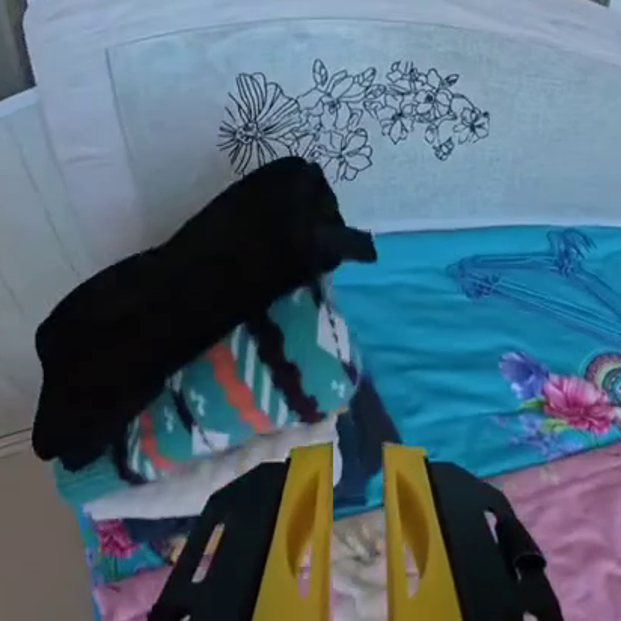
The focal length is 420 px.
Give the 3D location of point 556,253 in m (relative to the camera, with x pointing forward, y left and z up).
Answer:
(0.894, -0.555, 0.162)

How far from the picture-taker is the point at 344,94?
0.72 meters

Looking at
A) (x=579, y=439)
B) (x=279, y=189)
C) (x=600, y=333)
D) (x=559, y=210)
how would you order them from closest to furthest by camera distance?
(x=279, y=189) < (x=579, y=439) < (x=600, y=333) < (x=559, y=210)

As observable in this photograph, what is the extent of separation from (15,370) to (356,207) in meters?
0.96

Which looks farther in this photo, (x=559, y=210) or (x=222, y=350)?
(x=559, y=210)

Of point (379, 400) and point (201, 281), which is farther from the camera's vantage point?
point (379, 400)

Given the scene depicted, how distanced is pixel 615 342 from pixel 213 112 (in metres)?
0.85

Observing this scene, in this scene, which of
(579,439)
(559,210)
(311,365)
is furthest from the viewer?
(559,210)

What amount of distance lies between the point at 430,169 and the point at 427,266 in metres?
0.20

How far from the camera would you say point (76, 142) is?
2.185 ft

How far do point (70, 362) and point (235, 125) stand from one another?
0.47 metres

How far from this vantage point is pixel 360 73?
0.70 meters

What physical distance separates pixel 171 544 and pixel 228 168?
2.035 ft

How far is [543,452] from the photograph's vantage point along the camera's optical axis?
561 millimetres

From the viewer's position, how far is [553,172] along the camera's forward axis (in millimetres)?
858

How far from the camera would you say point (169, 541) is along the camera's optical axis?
1.594 feet

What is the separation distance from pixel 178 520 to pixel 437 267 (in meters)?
0.67

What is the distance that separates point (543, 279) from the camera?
0.84 m

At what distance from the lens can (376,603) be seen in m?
0.40

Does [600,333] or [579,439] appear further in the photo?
[600,333]

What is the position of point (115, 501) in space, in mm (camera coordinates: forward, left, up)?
(479, 260, -227)

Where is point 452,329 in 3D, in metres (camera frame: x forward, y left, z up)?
(0.745, -0.255, -0.026)

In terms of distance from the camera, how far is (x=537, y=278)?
84.5 centimetres
